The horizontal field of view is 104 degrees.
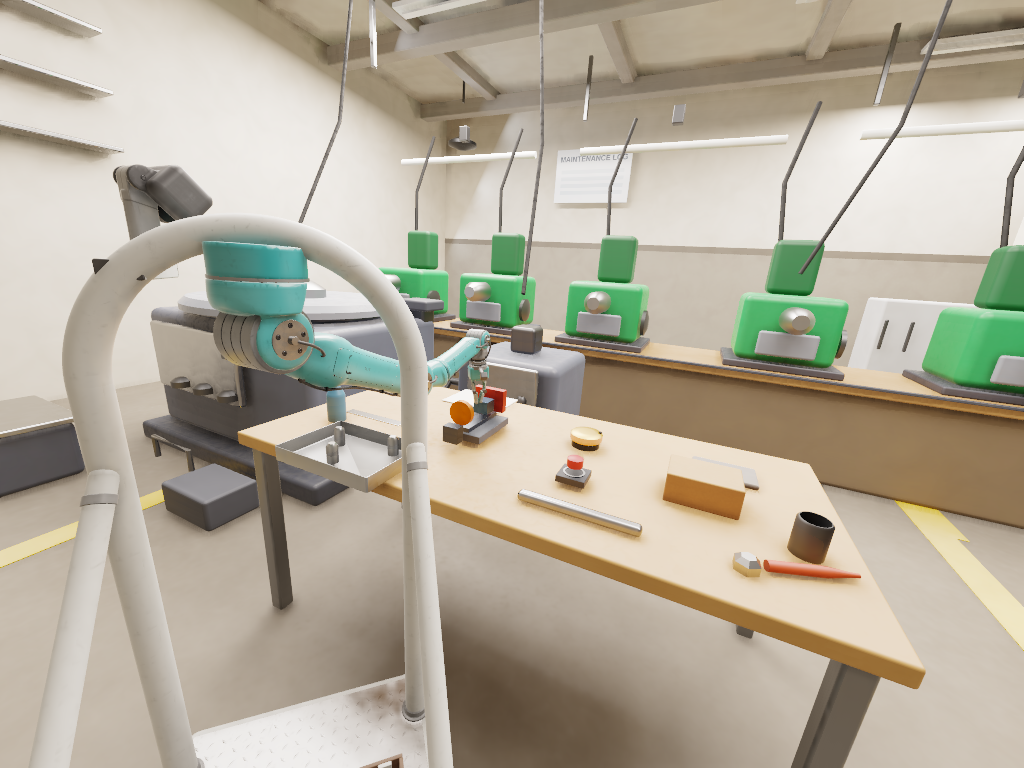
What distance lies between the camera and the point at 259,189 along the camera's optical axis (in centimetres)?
494.1

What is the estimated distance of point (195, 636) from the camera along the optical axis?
1.505 metres

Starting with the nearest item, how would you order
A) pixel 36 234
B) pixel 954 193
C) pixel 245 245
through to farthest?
pixel 245 245 → pixel 36 234 → pixel 954 193

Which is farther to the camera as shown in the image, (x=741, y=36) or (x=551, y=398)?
(x=741, y=36)

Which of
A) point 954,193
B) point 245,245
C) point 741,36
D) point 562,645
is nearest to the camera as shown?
point 245,245

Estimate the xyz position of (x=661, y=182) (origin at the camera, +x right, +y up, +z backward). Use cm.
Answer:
(246.1, 331.7, -656.8)

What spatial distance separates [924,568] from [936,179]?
5846 mm

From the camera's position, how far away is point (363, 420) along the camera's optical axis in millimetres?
1611

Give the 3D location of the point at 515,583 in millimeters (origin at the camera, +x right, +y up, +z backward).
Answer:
(16, -929, -1858)

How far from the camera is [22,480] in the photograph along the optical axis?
2.277m

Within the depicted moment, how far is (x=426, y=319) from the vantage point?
3.143 meters

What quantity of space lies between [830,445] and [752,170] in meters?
5.007

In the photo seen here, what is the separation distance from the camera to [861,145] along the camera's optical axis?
17.897ft

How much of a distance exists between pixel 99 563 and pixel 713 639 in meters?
1.940

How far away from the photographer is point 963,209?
5182 mm

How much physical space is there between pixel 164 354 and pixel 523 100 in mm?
6173

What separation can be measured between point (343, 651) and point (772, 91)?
314.82 inches

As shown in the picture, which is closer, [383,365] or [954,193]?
[383,365]

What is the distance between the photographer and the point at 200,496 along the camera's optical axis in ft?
6.750

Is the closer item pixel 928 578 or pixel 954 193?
pixel 928 578

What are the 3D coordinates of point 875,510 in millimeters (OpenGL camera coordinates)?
(2439, -849, -2677)

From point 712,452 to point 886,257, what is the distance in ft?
20.994

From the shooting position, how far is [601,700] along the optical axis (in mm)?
1371
